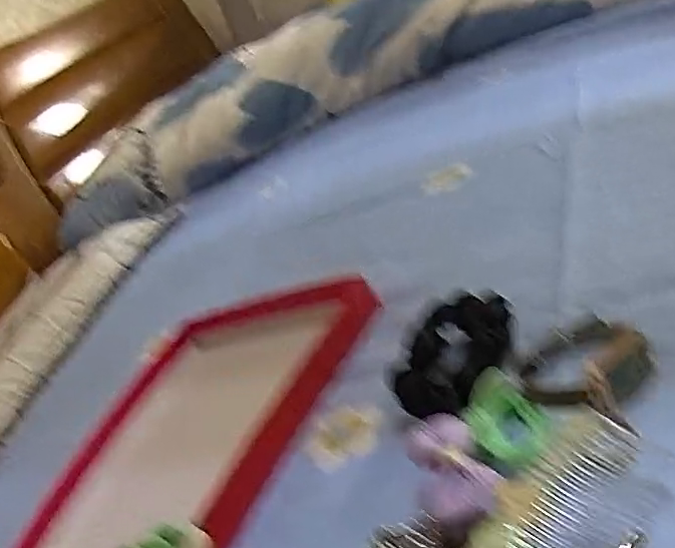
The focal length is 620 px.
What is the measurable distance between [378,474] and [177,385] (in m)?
0.275

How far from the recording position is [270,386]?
16.05 inches

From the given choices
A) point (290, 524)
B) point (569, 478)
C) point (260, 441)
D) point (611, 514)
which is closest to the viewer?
point (611, 514)

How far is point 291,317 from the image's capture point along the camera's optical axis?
0.466 meters

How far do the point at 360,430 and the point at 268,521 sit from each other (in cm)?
6.7

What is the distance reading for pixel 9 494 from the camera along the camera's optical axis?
1.807 feet

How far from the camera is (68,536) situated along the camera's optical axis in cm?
40.3

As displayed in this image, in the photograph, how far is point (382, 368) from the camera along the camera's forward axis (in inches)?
13.90

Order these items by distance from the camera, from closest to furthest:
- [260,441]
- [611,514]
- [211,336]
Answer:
1. [611,514]
2. [260,441]
3. [211,336]

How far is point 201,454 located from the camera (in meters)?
0.386

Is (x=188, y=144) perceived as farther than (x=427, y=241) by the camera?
Yes

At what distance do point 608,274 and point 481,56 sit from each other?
0.679 metres

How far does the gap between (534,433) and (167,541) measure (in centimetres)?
14.9

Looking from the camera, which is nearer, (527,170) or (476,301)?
(476,301)

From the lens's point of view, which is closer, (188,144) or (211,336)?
(211,336)

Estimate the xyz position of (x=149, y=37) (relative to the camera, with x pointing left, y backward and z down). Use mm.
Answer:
(584, -1668, -696)

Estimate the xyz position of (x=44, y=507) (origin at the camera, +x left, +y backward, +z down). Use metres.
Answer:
(0.230, -0.404, 0.151)

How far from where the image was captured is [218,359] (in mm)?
496

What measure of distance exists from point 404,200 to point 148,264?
49.5cm

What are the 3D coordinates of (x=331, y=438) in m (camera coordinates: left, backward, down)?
(0.005, -0.320, 0.085)

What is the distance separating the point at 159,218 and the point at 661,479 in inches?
37.27

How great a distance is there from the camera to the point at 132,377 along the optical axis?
57.7cm

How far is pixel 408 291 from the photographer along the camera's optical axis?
0.414 metres
